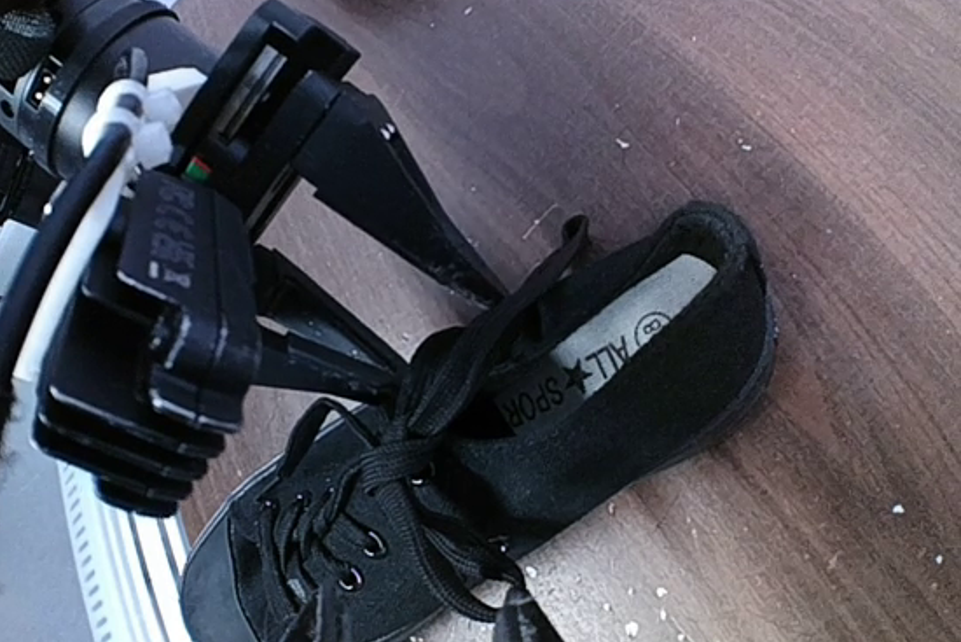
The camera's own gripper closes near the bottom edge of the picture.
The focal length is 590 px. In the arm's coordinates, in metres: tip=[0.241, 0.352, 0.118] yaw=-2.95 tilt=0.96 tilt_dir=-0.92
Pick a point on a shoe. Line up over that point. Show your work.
Shoe: pixel (481, 464)
Spot straight below the gripper: (596, 568)
Offset right in the picture: about -0.010 m
Offset up in the picture: about 0.032 m
Picture right, in the arm's axes = (cos(yaw), sin(yaw)) = (cos(-2.95), sin(-2.95)) = (-0.982, -0.190)
Picture up, in the arm's axes = (-sin(yaw), cos(yaw)) = (0.190, -0.982)
Move = offset right * picture right + offset up * picture up = -0.010 * (-0.982, -0.190) + 0.032 * (0.190, -0.982) = (0.016, -0.030) m
Goal = tip + move = (0.241, 0.352) + (0.016, -0.030) = (0.257, 0.322) m
Length of the move = sqrt(0.016^2 + (-0.030)^2) = 0.034 m
Lined up already (within 0.02 m)? 0.034 >= 0.02, so no
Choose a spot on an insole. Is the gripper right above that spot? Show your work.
Insole: pixel (594, 352)
Spot straight below the gripper: (596, 568)
Offset right in the picture: about 0.019 m
Offset up in the picture: about 0.058 m
Picture right, in the arm's axes = (cos(yaw), sin(yaw)) = (cos(-2.95), sin(-2.95)) = (-0.982, -0.190)
Picture up, in the arm's axes = (-sin(yaw), cos(yaw)) = (0.190, -0.982)
Move = offset right * picture right + offset up * picture up = 0.019 * (-0.982, -0.190) + 0.058 * (0.190, -0.982) = (-0.008, -0.061) m
Goal = tip + move = (0.241, 0.352) + (-0.008, -0.061) = (0.233, 0.291) m
Length of the move = sqrt((-0.008)^2 + (-0.061)^2) = 0.062 m
Lined up (within 0.02 m)? 0.062 >= 0.02, so no
